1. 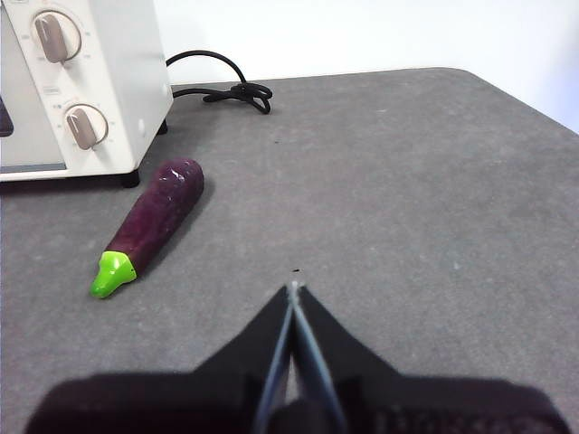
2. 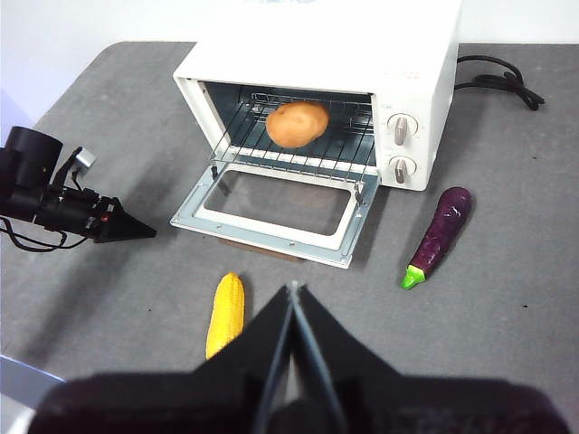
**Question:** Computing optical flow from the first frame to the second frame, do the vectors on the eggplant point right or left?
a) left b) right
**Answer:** b

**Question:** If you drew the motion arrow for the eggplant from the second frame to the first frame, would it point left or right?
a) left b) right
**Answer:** a

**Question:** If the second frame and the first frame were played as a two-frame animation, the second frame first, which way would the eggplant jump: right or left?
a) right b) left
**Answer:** b

